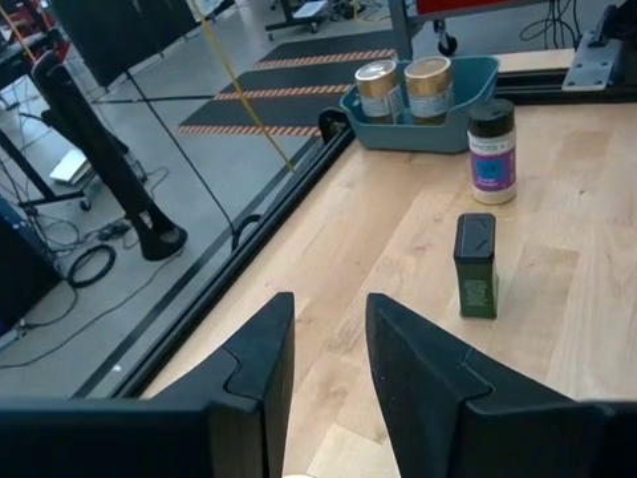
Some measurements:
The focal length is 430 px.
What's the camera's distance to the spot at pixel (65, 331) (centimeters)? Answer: 188.5 centimeters
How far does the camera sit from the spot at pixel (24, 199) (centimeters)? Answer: 281.8 centimeters
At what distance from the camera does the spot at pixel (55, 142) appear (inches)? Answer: 131.2 inches
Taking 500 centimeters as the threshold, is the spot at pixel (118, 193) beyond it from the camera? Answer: No
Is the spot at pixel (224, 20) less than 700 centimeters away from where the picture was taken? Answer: Yes
